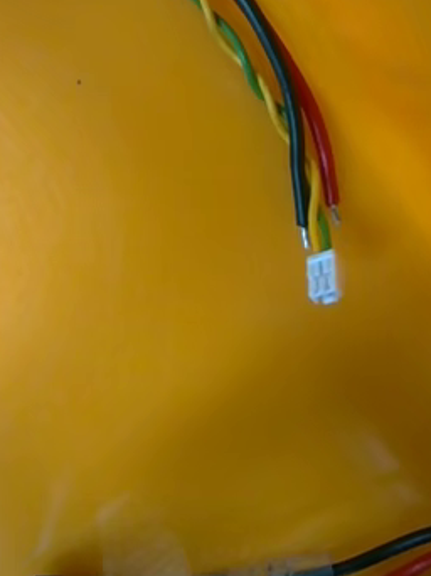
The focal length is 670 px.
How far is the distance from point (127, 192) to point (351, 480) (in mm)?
53

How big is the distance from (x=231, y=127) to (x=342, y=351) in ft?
0.11

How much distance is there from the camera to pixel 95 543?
0.10m

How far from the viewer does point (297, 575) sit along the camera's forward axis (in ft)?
0.34

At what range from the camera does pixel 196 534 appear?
0.10 m

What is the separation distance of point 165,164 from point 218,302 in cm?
2.0

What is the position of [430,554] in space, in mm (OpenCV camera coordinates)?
(33, 41, 101)

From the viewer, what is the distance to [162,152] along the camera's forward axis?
0.282ft

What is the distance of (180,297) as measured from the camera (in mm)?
91

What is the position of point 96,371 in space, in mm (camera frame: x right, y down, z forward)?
(-16, 12, 94)

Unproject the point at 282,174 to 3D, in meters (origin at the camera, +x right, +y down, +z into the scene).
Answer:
(0.009, -0.015, 0.087)

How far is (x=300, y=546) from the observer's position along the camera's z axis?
101 mm

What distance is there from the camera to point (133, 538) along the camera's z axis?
0.10 meters

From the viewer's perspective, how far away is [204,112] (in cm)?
8.5

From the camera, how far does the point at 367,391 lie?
0.10 metres

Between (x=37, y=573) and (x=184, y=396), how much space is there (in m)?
0.04

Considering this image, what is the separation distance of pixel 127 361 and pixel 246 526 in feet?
0.10
